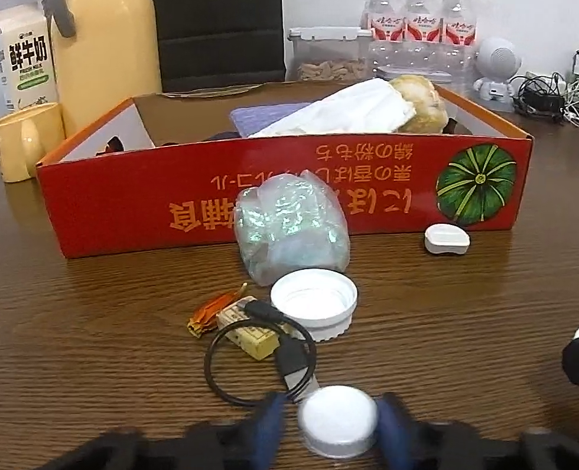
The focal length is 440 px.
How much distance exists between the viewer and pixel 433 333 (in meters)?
0.20

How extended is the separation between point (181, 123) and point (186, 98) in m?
0.03

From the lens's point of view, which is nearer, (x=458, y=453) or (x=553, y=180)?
(x=458, y=453)

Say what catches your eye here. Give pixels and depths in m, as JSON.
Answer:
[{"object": "mug", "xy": [23, 140], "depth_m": 0.419}, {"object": "yellow jug", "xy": [106, 25], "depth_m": 0.449}, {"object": "bigger white lid", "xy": [315, 305], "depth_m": 0.201}, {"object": "red cardboard box", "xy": [202, 191], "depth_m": 0.265}, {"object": "yellow packet", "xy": [253, 340], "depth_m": 0.188}, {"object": "small white case", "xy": [446, 238], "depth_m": 0.259}]

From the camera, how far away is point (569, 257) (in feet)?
0.85

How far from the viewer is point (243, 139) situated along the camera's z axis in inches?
9.84

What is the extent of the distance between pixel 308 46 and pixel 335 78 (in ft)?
0.20

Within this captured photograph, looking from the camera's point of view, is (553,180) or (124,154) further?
(553,180)

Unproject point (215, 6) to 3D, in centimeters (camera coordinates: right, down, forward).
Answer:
(-11.1, -33.0, 56.9)

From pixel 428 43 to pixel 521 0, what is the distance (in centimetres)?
23.0

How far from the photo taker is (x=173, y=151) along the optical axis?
25.0 cm

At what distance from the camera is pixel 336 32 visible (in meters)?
0.56

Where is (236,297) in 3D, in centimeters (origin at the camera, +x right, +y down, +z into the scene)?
(-2.7, 3.1, 22.2)

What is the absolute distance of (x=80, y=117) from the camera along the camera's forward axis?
0.49m

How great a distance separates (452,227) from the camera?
0.27 metres

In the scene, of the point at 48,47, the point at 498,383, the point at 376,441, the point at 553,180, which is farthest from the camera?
the point at 48,47

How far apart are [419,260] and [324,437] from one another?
0.14 m

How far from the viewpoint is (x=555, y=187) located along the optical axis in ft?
1.21
